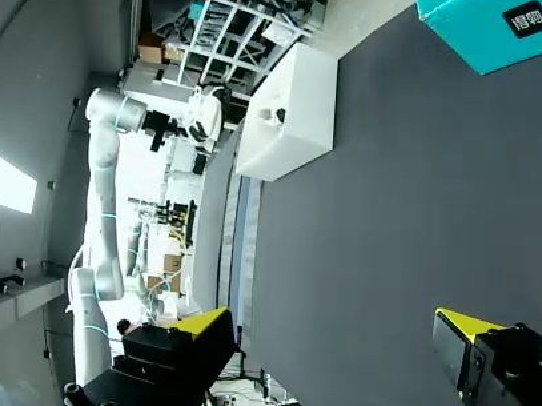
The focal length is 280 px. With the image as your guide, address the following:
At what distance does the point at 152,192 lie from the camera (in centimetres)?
446.3

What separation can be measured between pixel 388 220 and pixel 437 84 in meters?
0.268

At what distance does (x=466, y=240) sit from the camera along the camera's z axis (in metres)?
0.314

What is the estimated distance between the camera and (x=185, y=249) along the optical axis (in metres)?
4.250

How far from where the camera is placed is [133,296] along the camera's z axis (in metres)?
1.459

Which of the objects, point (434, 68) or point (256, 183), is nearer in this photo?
point (434, 68)

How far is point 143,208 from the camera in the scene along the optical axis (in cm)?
170.2

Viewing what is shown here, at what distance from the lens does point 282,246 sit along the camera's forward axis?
2.780ft

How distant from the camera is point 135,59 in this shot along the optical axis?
14.459ft

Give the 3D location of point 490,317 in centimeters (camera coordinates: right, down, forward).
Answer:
(27.2, 15.0, 25.3)

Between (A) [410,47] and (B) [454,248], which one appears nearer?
(B) [454,248]

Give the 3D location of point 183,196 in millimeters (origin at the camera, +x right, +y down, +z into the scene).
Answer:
(-1357, -106, 4152)

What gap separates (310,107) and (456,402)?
0.688m

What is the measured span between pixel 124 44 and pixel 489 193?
211.42 inches

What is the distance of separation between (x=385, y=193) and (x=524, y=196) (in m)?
0.264

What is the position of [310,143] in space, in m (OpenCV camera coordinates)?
(0.093, -0.145, 0.660)

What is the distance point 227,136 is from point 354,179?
360.3 cm

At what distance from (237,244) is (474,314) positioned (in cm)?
121.2

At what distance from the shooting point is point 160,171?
4.518 m

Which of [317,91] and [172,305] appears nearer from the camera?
[317,91]

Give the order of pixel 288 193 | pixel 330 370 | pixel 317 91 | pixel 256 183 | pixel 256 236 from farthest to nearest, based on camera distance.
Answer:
pixel 256 183
pixel 256 236
pixel 288 193
pixel 317 91
pixel 330 370

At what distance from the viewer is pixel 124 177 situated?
436.6cm

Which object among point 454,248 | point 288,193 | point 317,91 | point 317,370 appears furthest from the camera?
point 288,193
